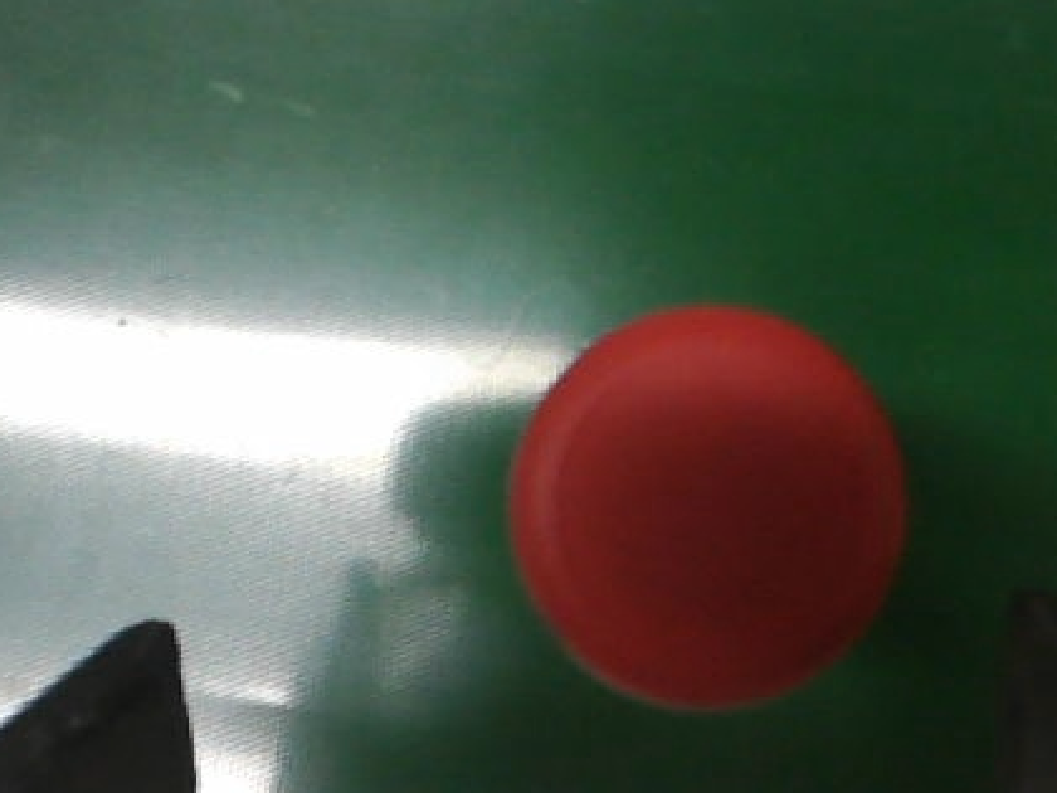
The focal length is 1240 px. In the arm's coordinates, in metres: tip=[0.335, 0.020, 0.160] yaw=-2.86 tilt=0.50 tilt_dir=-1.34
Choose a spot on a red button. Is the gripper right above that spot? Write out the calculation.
Red button: at (705, 514)
Spot straight below the gripper: (609, 687)
Gap right in the picture ≈ 0.011 m
Gap up in the picture ≈ 0.018 m
Picture right, in the arm's axes = (cos(yaw), sin(yaw)) = (cos(-2.86), sin(-2.86)) = (-0.961, -0.278)
Picture up, in the arm's axes = (-sin(yaw), cos(yaw)) = (0.278, -0.961)
Move = gap right × picture right + gap up × picture up = 0.011 × (-0.961, -0.278) + 0.018 × (0.278, -0.961) = (-0.006, -0.020) m
Goal = tip + move = (0.335, 0.020) + (-0.006, -0.020) = (0.329, 0.000) m
Length of the move = √((-0.006)² + (-0.020)²) = 0.021 m
Lined up (within 0.02 m)? 0.021 ≥ 0.02, so no
